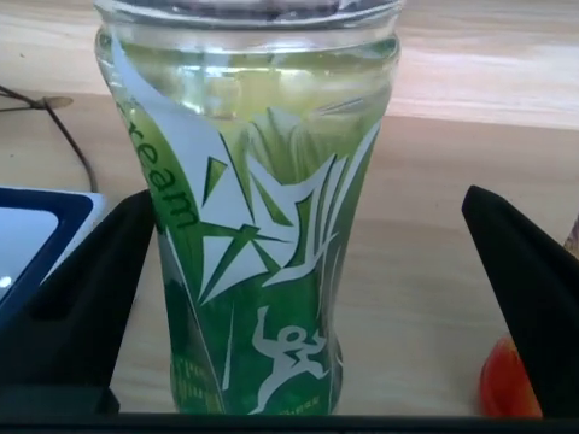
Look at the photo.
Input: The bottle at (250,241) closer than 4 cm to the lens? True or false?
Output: false
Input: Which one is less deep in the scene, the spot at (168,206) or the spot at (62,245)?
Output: the spot at (168,206)
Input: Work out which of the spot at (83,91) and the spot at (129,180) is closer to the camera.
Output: the spot at (129,180)
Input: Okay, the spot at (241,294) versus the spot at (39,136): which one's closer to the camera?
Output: the spot at (241,294)
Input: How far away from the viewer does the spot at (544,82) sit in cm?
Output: 41.6 cm
